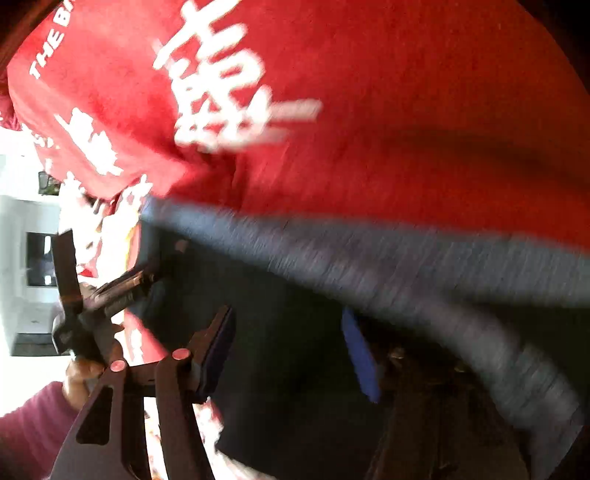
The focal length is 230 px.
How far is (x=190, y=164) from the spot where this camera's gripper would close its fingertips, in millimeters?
193

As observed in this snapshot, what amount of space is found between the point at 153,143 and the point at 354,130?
0.720 ft

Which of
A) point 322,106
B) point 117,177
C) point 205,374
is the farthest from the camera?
point 117,177

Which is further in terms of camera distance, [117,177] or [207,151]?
[117,177]

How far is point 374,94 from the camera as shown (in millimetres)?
77

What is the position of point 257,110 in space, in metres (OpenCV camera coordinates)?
(-0.021, -0.083, 0.113)

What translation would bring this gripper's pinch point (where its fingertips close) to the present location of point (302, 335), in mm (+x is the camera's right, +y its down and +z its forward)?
(5, 15, 8)

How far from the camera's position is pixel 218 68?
0.096 metres

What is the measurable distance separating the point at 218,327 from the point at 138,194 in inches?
18.12

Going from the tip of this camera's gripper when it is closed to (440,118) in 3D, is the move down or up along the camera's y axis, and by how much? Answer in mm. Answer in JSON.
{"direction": "up", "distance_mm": 96}

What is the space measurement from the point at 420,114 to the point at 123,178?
0.511 metres

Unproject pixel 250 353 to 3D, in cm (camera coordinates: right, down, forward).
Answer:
(-3.1, 7.4, 15.4)

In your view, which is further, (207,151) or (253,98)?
(207,151)

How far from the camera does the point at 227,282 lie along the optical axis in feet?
0.591

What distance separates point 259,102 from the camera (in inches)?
4.22

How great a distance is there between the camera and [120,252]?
1.334 feet

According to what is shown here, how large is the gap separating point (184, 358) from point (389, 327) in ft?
0.276

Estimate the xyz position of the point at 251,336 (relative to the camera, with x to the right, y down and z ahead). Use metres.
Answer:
(-0.031, 0.061, 0.157)

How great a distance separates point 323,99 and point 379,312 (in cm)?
10.1

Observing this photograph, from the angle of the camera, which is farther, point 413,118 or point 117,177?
point 117,177

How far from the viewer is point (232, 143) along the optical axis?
0.503 ft

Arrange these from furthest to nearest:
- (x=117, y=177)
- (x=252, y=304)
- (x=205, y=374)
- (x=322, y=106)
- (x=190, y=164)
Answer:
(x=117, y=177) > (x=190, y=164) > (x=252, y=304) > (x=322, y=106) > (x=205, y=374)

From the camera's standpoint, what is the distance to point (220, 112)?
129 mm

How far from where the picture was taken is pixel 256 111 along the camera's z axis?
0.114 m

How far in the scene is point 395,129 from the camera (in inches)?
3.49

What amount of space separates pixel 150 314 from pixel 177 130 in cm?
22.3

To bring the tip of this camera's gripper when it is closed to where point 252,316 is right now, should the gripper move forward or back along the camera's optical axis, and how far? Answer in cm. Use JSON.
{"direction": "forward", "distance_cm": 3.0}
